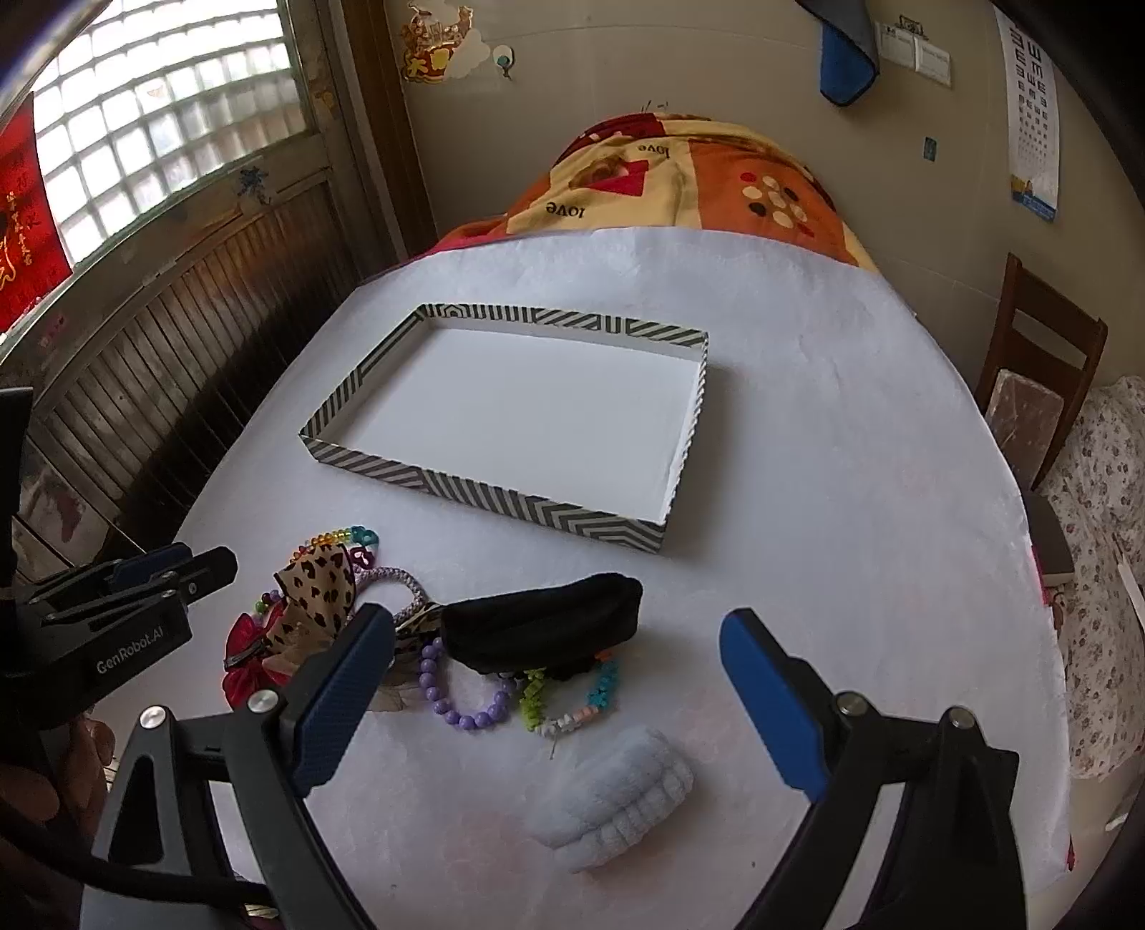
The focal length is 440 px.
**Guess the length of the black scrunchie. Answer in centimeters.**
Around 9.7 centimetres.

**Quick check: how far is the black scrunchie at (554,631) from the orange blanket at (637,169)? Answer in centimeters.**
Around 68.3 centimetres.

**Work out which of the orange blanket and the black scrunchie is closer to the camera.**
The black scrunchie.

